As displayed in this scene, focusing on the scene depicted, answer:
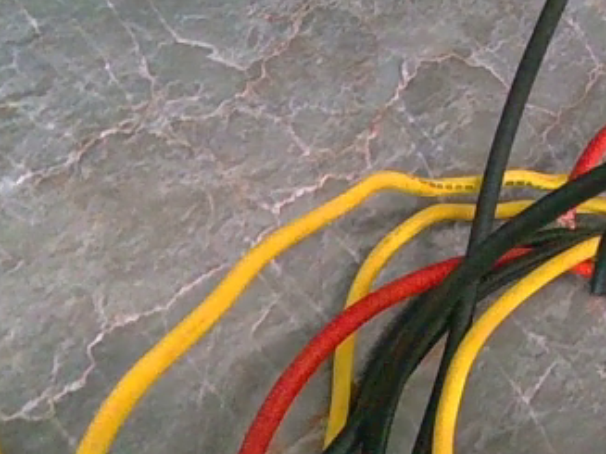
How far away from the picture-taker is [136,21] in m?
0.120

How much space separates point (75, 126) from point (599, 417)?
10.1 centimetres

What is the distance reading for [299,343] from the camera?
11.5 centimetres

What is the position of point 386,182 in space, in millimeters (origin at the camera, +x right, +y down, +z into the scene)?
(14, -8, 125)

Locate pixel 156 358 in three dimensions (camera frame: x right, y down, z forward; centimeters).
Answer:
(-2.1, 1.9, 10.7)

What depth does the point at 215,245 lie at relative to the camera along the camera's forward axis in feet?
0.376

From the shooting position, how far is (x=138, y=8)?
120 millimetres

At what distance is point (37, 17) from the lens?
115 mm

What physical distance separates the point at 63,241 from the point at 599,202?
9.4 cm

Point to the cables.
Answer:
[460, 367]

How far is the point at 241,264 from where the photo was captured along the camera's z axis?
0.376 ft

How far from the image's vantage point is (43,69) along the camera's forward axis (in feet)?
0.372

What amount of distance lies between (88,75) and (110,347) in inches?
1.67

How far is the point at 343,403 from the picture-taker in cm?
11.3

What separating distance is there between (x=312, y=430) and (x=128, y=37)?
0.225 feet

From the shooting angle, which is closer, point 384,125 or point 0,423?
point 0,423

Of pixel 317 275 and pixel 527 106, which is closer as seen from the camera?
pixel 317 275

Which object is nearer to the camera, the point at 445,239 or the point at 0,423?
the point at 0,423
